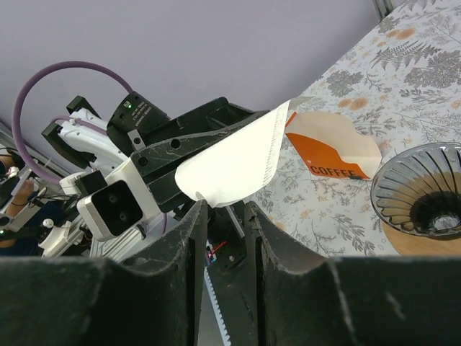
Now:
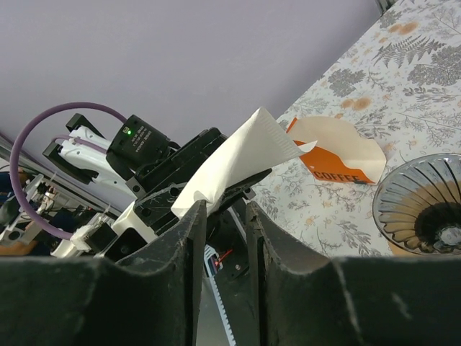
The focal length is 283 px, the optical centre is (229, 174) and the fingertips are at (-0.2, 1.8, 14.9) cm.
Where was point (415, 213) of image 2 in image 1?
[411, 201]
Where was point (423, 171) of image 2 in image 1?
[420, 159]
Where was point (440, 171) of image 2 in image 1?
[437, 161]
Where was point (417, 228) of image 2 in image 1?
[412, 215]
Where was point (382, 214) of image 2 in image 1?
[380, 199]
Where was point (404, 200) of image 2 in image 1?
[401, 187]
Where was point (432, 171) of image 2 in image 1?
[429, 160]
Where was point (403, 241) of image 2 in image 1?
[400, 224]
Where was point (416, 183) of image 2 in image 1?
[413, 171]
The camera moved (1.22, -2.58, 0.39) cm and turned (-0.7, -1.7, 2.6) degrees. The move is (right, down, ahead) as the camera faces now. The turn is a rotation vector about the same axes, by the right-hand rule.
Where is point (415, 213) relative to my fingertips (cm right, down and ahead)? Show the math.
Match in image 1: (411, 201)
Lens distortion: small
With the camera's turn undone = (411, 201) rotated by (0.7, 1.7, -2.6) degrees = (424, 189)
Disparity in y = 189 - 213 = -24 px
Pixels from centre = 189 - 174 = 15 px
Depth = (focal length × move down - pixels from centre × move ahead) / disparity = (283 × (-2.58) - 15 × 0.39) / (-24) = (-730.14 - 5.85) / (-24) = -735.99 / (-24) = 30.7 cm
Right of the camera ≈ 20.4 cm
Down from the camera ≈ 4.4 cm
From the fingertips = (right, down, depth) - fingertips = (20.4, 4.4, 30.7) - (-0.2, 1.8, 14.9) = (20.6, 2.6, 15.8) cm
Would closing now pinch that exact spot? no
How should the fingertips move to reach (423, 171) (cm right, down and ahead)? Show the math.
Match in image 1: (420, 159)
Lens distortion: small
With the camera's turn undone = (420, 159) rotated by (0.7, 1.7, -2.6) degrees = (432, 146)
Disparity in y = 146 - 171 = -25 px
Pixels from centre = 146 - 174 = -28 px
Depth = (focal length × move down - pixels from centre × move ahead) / disparity = (283 × (-2.58) - (-28) × 0.39) / (-25) = (-730.14 - (-10.92)) / (-25) = -719.22 / (-25) = 28.8 cm
Right of the camera ≈ 20.0 cm
Down from the camera ≈ -0.3 cm
From the fingertips = (right, down, depth) - fingertips = (20.0, -0.3, 28.8) - (-0.2, 1.8, 14.9) = (20.2, -2.1, 13.9) cm
Would closing now pinch that exact spot? no
